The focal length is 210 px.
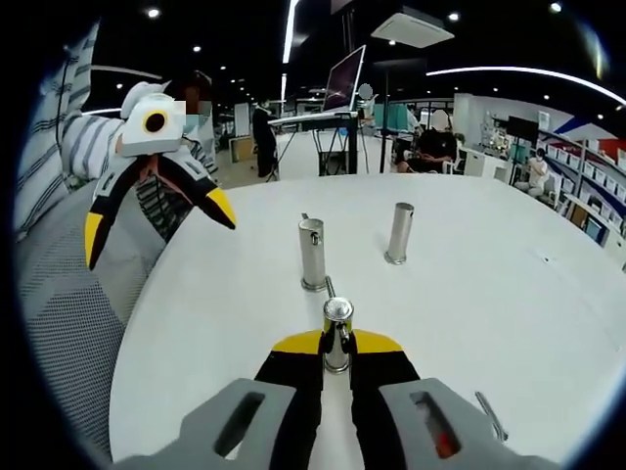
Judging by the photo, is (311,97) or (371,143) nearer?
(371,143)

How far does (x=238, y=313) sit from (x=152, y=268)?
0.19 m

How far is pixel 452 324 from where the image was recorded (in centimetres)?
14.4

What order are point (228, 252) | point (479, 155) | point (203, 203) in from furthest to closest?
point (479, 155) → point (228, 252) → point (203, 203)

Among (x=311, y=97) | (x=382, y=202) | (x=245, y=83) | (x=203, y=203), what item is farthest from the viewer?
(x=311, y=97)

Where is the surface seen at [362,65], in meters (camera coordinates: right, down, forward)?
(0.108, -0.520, 0.447)

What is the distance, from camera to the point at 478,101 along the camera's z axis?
3.47 meters

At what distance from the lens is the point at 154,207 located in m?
0.50

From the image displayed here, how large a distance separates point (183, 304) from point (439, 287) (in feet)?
0.85

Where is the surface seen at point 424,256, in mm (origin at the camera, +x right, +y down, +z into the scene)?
(118, 20, 230)

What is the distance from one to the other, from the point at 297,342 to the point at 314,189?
38.8cm

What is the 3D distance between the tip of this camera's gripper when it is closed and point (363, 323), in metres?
0.04

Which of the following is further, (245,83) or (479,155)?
(245,83)

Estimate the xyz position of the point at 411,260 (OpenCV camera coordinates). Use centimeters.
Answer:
(9.8, 2.5, 22.4)

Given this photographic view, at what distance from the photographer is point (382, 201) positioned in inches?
15.14

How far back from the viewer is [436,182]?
1.717 feet

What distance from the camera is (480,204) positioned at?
0.40m

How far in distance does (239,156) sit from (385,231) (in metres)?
5.23

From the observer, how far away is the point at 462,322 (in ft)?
0.47

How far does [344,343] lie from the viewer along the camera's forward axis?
0.09 m

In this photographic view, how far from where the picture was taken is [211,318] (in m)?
0.15

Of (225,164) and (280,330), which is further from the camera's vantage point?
(225,164)

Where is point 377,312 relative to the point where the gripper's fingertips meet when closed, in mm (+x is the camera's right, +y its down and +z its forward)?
(39, 0, 38)

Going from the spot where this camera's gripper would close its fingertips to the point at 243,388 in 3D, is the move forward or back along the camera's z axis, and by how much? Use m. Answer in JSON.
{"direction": "back", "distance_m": 0.075}

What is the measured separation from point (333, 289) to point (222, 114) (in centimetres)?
556.0

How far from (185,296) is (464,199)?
565mm

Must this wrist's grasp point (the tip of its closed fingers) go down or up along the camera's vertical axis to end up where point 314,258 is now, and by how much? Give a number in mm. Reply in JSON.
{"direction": "up", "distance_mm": 46}
